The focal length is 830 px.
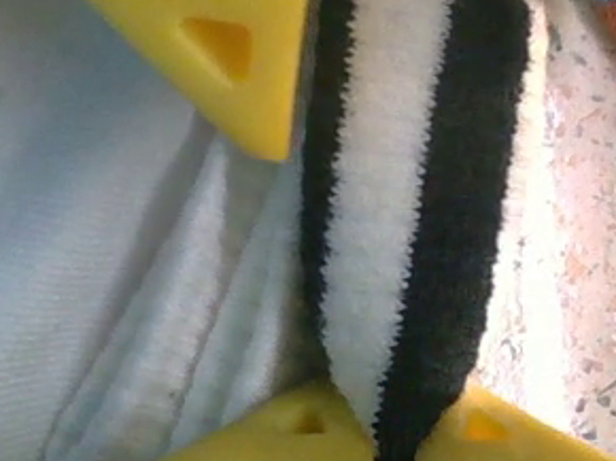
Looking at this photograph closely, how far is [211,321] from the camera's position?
10.1 centimetres

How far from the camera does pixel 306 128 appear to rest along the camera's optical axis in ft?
0.27

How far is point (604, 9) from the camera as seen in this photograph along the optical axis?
0.11m

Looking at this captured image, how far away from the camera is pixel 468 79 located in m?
0.08

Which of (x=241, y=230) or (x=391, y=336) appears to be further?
(x=241, y=230)

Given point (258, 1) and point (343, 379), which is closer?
point (258, 1)

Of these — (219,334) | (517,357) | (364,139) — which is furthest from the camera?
(517,357)

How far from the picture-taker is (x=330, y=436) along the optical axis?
0.08m

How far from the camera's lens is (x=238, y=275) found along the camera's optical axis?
0.323 feet

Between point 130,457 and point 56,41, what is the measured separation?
0.165 feet

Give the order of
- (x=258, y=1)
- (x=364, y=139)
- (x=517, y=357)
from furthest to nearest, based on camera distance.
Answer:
(x=517, y=357) > (x=364, y=139) > (x=258, y=1)

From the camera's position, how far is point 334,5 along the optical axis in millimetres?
79

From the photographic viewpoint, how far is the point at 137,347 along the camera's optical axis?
0.331 ft

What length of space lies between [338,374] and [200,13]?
0.128 feet

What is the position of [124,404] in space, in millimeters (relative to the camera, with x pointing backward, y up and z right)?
(-100, -20, -21)

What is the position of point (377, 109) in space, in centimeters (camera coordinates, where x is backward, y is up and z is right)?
(-7.7, 1.1, 0.7)

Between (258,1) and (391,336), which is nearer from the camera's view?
(258,1)

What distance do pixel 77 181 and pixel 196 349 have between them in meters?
0.03

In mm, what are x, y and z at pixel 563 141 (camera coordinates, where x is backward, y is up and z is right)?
(-118, 13, 38)

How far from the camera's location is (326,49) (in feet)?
0.26

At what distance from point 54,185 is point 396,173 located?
0.05 meters

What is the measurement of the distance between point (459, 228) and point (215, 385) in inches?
1.42

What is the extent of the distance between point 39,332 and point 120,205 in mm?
18
